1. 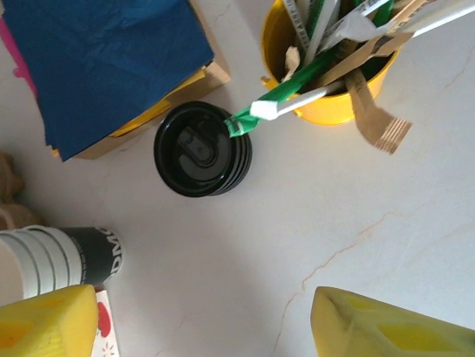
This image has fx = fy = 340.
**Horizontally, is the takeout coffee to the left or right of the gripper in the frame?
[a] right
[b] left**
b

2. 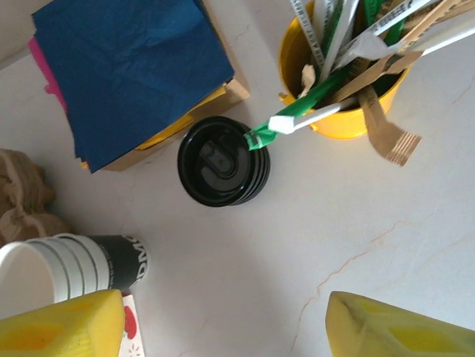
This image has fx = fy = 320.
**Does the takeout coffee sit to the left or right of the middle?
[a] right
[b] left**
b

